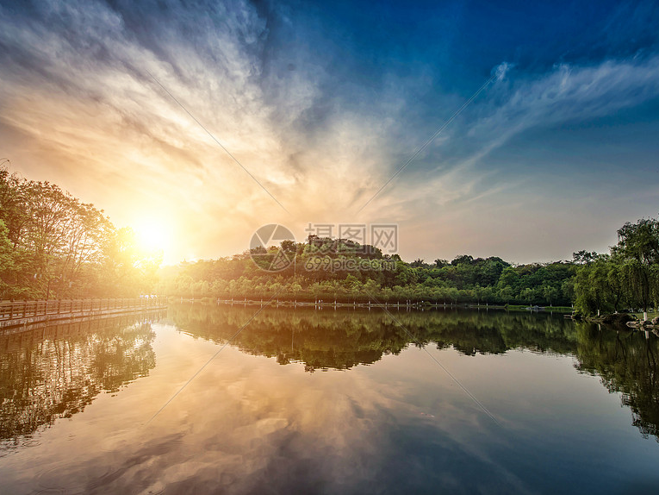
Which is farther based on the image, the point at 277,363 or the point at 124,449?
the point at 277,363

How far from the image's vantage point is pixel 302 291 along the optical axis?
79.6 meters

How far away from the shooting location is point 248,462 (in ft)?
20.4

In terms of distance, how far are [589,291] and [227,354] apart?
4541 centimetres

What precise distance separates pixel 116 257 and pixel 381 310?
3861cm

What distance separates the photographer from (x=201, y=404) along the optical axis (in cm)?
918

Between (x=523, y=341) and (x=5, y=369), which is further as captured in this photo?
(x=523, y=341)

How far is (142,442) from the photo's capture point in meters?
6.74

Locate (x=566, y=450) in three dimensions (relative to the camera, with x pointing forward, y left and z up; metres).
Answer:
(7.03, -4.60, -3.95)

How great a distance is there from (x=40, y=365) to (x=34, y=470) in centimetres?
868

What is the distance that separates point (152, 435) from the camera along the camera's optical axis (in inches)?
279

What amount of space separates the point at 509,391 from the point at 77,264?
43.9 metres

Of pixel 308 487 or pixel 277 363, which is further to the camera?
pixel 277 363

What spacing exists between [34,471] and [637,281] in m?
43.8

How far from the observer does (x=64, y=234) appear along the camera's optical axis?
36.5 meters

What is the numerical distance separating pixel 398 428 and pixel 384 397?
91.5 inches

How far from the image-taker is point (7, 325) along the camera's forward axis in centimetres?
2155

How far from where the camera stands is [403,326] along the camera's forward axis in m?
33.3

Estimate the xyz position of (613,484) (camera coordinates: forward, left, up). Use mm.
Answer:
(5886, -4605, -3842)

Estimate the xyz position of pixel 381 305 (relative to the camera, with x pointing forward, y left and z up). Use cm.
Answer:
(7576, -1087, -1237)

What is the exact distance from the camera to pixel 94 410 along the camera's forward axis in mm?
8230

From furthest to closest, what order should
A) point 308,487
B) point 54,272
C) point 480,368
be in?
1. point 54,272
2. point 480,368
3. point 308,487

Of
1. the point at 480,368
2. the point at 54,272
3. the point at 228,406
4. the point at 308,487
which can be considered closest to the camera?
the point at 308,487
